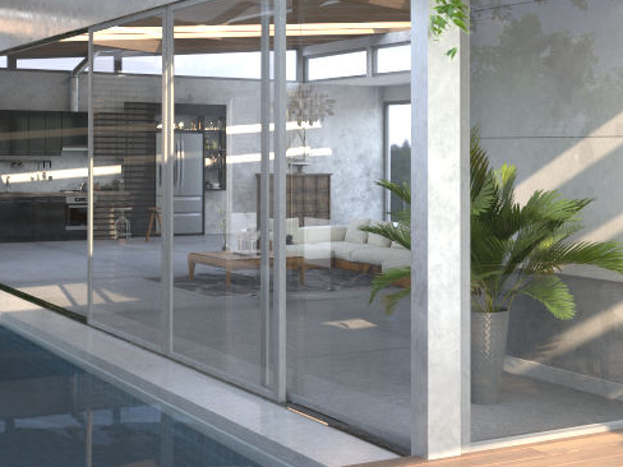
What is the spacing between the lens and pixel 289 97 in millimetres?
7216

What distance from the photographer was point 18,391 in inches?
309

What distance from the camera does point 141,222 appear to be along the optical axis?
30.4ft

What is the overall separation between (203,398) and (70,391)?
1076 millimetres

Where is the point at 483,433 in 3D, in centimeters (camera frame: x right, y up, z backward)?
(92, -107, -614)

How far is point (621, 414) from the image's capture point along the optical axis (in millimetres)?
6637

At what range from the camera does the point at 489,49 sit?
602 cm

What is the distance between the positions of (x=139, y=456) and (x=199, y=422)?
803 millimetres

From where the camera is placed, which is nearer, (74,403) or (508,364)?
(508,364)

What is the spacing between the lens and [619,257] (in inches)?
259

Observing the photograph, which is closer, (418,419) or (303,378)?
(418,419)

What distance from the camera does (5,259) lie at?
54.1 ft

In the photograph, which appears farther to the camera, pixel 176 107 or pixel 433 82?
pixel 176 107

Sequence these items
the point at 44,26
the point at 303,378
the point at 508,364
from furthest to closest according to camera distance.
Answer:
1. the point at 44,26
2. the point at 303,378
3. the point at 508,364

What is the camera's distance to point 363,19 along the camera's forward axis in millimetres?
6433

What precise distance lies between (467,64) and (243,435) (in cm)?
252

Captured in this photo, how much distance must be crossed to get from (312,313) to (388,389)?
904 millimetres

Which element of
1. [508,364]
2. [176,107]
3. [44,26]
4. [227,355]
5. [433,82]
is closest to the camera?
[433,82]

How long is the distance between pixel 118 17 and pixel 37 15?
2.38 meters

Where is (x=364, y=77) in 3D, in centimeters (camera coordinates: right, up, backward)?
(30, 90, -644)

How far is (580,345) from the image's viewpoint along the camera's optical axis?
21.2ft

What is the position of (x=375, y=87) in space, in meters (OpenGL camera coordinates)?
(0.36, 0.82, -6.34)

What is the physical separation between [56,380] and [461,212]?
367 cm
